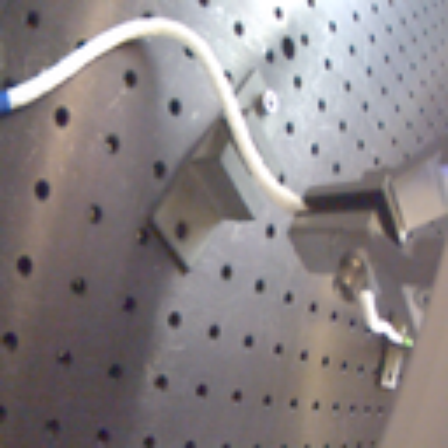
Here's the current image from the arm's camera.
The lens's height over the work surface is 16.0 centimetres.
